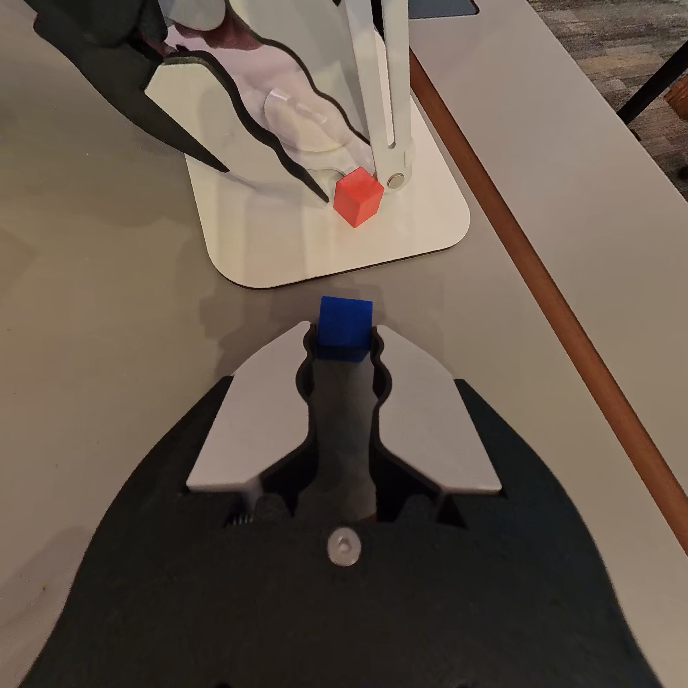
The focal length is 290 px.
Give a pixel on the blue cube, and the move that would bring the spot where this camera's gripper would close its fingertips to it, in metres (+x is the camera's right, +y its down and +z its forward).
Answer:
(344, 326), offset (0.000, -0.001, -0.009)

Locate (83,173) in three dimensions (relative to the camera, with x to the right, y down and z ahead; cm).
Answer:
(-15.3, -10.0, 16.9)

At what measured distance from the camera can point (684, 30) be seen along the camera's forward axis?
75.59 inches

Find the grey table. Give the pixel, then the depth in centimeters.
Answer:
(111, 335), 14.5 centimeters

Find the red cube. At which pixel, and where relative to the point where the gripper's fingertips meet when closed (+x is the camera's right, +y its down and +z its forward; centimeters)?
(357, 195), offset (0.7, -7.5, 1.6)

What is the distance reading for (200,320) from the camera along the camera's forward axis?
0.153m

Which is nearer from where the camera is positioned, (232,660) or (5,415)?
(232,660)

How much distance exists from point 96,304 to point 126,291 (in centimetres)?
1.5

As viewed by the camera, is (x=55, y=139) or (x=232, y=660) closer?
(x=232, y=660)

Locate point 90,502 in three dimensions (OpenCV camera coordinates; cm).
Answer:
(-10.8, 6.8, 12.3)

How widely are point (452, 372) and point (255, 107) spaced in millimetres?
213

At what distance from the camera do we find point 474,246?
7.54 inches

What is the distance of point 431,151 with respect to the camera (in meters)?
0.206

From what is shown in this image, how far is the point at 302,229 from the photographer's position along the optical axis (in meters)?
0.174

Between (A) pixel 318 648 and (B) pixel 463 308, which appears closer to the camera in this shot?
(A) pixel 318 648

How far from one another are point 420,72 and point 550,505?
1.023 ft

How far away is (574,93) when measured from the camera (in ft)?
0.838

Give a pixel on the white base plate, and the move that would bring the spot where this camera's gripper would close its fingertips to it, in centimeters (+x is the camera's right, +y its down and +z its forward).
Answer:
(335,256), offset (-0.5, -4.4, 2.7)

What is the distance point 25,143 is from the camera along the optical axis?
0.170m

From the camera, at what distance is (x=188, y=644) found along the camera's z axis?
40mm
